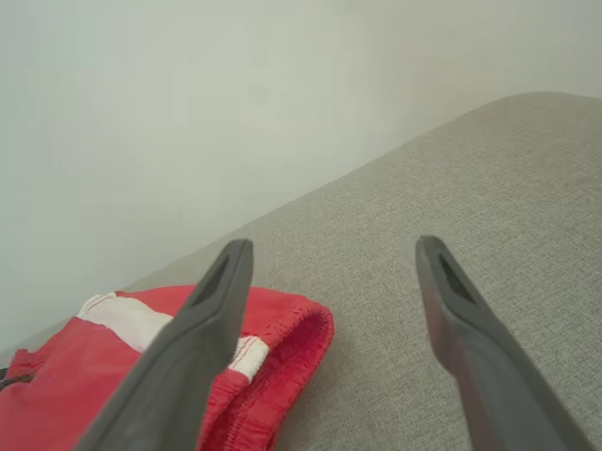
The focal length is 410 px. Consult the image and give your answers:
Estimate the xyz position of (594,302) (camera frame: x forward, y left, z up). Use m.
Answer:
(0.197, -0.155, -0.041)

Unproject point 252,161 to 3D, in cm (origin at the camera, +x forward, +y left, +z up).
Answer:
(61.6, 6.9, 9.3)

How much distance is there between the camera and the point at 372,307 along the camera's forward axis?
0.272m

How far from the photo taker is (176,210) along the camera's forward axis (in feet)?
2.037

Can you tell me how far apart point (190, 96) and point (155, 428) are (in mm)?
560

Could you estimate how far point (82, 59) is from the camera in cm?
54.1

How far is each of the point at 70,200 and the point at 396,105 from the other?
18.94 inches

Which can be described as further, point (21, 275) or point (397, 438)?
point (21, 275)

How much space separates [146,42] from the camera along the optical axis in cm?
54.5

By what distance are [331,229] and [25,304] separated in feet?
1.591

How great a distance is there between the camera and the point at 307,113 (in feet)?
1.984

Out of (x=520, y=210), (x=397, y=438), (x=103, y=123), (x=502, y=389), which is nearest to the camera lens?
(x=502, y=389)

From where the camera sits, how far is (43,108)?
1.805 feet

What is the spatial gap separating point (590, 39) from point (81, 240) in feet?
2.742

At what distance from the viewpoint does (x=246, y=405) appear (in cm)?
19.1

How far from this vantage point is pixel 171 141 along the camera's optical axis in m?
0.588

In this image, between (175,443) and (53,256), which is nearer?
(175,443)

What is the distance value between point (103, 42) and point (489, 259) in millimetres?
522

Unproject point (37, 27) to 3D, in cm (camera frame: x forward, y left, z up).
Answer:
(52.2, 31.0, 23.5)

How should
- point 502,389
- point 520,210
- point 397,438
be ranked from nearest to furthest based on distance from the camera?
point 502,389 → point 397,438 → point 520,210

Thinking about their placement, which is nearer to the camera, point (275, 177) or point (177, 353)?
point (177, 353)

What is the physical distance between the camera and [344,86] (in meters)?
0.598

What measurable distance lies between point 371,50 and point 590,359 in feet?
1.703
